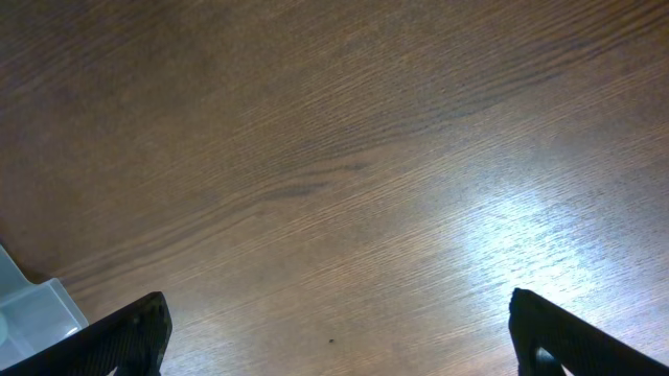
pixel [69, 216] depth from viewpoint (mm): 306
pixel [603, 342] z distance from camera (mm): 63
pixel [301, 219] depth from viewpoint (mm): 297
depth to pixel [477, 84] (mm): 262
